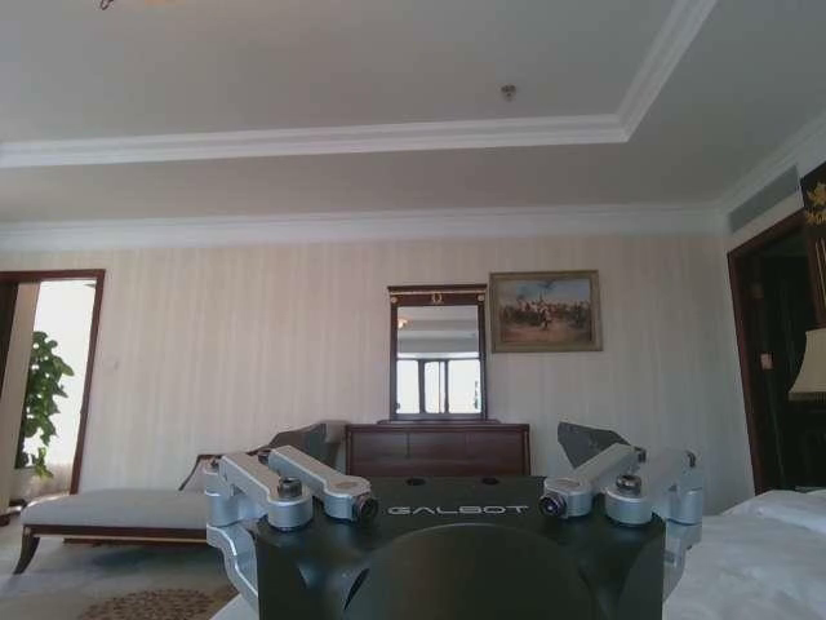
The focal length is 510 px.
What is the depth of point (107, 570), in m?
3.08
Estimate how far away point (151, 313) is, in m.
4.04
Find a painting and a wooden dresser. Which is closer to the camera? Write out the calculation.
Painting: at (543, 310), depth ≈ 381.9 cm
Wooden dresser: at (391, 448), depth ≈ 324.3 cm
Comparison: 324.3 < 381.9
Closer: wooden dresser
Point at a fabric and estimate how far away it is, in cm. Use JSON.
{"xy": [112, 506], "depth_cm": 305.5}
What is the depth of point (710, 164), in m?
3.29
